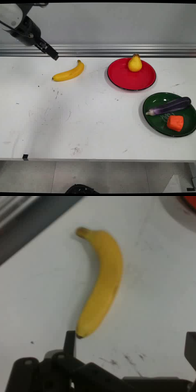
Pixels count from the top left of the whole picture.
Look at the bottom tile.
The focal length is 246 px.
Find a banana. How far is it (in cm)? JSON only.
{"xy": [101, 288], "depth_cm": 37.6}
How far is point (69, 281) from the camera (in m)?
0.417
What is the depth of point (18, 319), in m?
0.412
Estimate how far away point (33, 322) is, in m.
0.409
